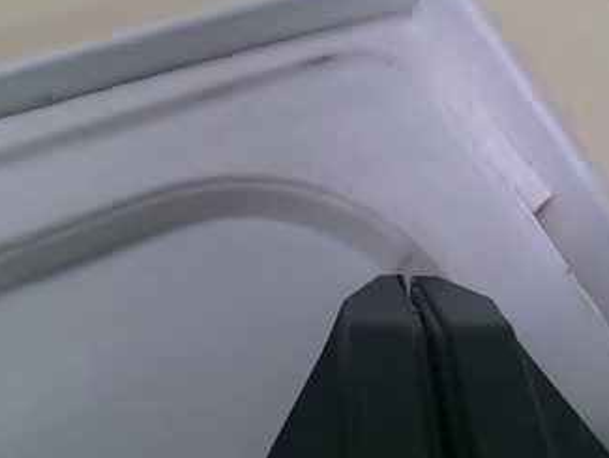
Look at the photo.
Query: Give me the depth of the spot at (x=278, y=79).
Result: 114 millimeters.
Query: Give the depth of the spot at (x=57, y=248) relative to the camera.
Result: 96 millimeters.
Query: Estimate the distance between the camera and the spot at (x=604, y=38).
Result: 147 millimeters.
